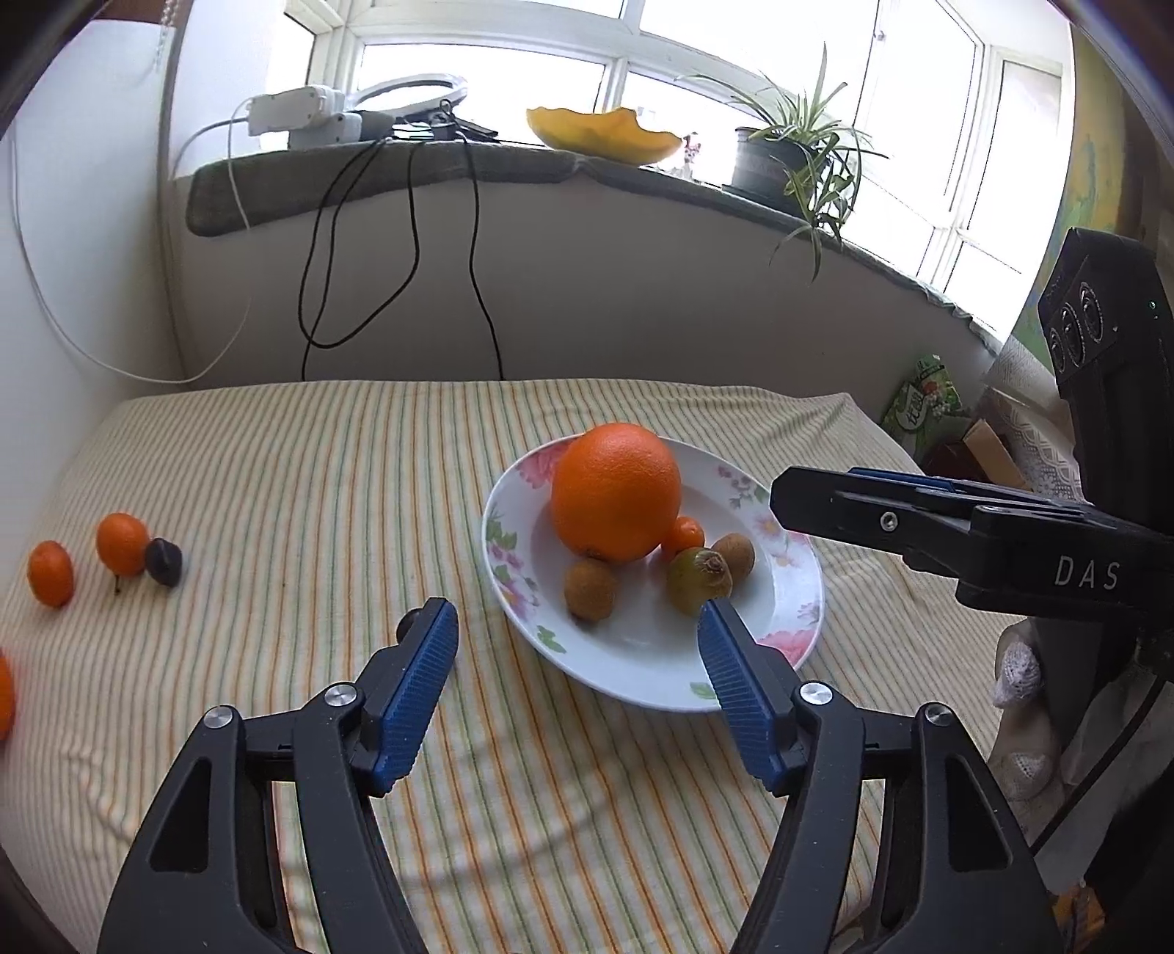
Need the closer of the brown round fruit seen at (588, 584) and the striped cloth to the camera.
Going with the striped cloth.
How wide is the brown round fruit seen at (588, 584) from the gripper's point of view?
My estimate is 2.3 centimetres.
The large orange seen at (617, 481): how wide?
I'd estimate 6.1 centimetres.
